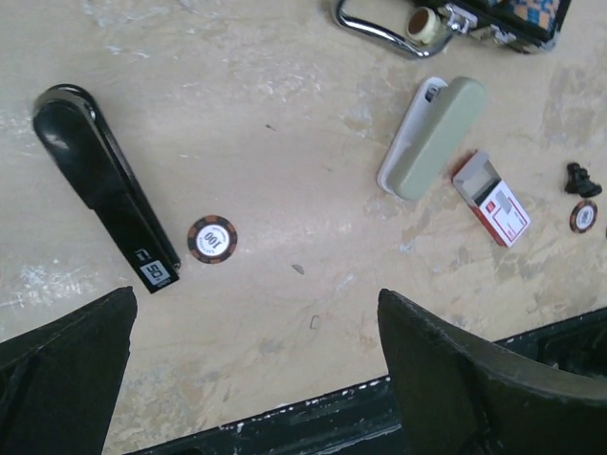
width across the small box located at (479, 183) - 42 millimeters
depth reading for the small box located at (479, 183) - 394 millimeters
